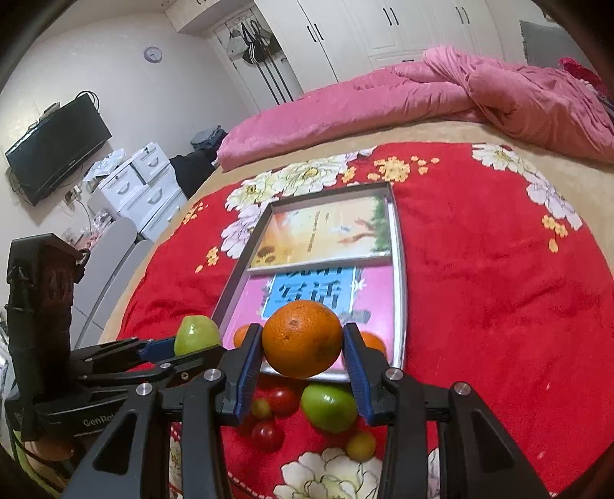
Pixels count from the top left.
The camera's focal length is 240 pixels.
**Question:** For my depth test, please say which of the orange located at 302,338 and the spot at pixel 351,179 is the farther object. Reply in plain English.
**Answer:** Of the orange located at 302,338 and the spot at pixel 351,179, the more distant from the viewpoint is the spot at pixel 351,179.

**Question:** For my depth test, please say which of the spot at pixel 141,170 and the spot at pixel 244,182 is the farther object. Reply in plain English.
**Answer:** Of the spot at pixel 141,170 and the spot at pixel 244,182, the more distant from the viewpoint is the spot at pixel 141,170.

**Question:** For my depth test, please say which of the spot at pixel 182,189 and the spot at pixel 326,416 is the farther object. Reply in plain English.
**Answer:** Of the spot at pixel 182,189 and the spot at pixel 326,416, the more distant from the viewpoint is the spot at pixel 182,189.

**Question:** For my depth test, please say which of the spot at pixel 206,449 and the spot at pixel 186,123 is the farther object. Reply in plain English.
**Answer:** Of the spot at pixel 206,449 and the spot at pixel 186,123, the more distant from the viewpoint is the spot at pixel 186,123.

